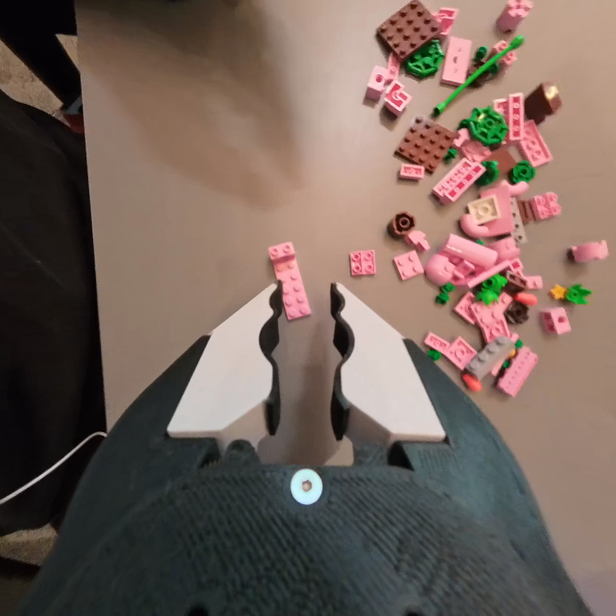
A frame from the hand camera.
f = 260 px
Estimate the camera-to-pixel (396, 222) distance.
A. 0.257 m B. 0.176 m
B. 0.176 m
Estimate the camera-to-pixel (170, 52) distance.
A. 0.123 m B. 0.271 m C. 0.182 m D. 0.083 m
C. 0.182 m
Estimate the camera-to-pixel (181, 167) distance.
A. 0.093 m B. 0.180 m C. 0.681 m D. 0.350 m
B. 0.180 m
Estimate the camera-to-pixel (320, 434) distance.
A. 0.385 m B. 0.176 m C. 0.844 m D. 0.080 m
B. 0.176 m
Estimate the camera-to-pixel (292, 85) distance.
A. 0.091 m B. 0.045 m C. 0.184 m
C. 0.184 m
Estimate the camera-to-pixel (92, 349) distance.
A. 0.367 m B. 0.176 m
B. 0.176 m
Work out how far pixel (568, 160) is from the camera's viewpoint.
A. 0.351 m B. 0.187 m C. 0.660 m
B. 0.187 m
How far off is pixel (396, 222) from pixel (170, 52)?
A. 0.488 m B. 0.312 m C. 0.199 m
C. 0.199 m
